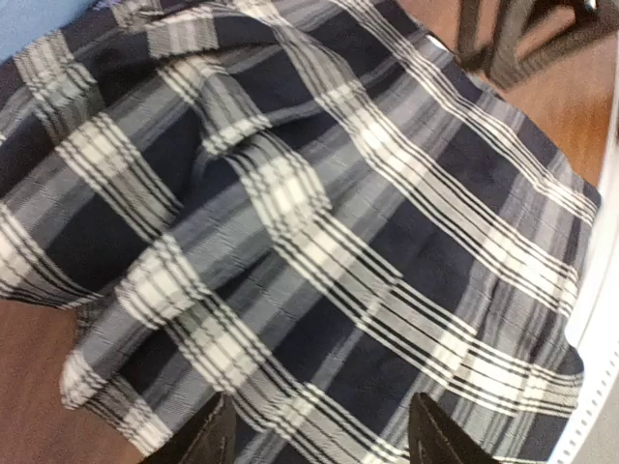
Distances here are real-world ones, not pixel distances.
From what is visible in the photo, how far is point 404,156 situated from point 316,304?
113 millimetres

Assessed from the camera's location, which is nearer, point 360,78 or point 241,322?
point 241,322

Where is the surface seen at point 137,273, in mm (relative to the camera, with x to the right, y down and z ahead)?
(-91, 16, 147)

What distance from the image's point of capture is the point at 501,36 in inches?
4.05

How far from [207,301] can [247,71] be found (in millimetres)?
145

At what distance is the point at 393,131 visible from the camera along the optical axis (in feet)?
0.688

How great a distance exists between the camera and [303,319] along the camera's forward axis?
17.7 cm

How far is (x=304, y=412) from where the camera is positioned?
165 mm

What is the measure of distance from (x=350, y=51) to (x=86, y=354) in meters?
0.267

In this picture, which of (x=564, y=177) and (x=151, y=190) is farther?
(x=564, y=177)

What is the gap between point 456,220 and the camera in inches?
7.80

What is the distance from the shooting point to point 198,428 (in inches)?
2.70

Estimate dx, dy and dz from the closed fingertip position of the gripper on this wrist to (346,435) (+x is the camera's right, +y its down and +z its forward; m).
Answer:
(0.016, 0.057, 0.070)

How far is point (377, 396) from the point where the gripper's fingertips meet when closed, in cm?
8.9

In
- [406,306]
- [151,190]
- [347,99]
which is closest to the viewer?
[151,190]

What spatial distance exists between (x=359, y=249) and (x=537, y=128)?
7.57 inches

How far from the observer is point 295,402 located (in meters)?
0.166

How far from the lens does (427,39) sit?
0.758 ft

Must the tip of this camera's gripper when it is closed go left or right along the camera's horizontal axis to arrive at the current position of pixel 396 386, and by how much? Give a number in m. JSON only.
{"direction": "right", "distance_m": 0.044}

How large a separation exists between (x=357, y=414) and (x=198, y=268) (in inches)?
4.62

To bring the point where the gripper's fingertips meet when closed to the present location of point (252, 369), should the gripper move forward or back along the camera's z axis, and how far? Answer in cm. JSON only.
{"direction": "forward", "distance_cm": 7.6}

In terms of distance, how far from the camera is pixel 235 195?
0.509 ft

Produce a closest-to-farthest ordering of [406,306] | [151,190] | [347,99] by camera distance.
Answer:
1. [151,190]
2. [406,306]
3. [347,99]

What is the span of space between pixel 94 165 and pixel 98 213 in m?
0.027

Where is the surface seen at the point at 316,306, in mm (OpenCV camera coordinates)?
(0, 36, 180)

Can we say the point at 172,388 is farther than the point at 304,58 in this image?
No

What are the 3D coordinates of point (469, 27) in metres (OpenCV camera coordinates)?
(0.081, -0.114, 0.134)
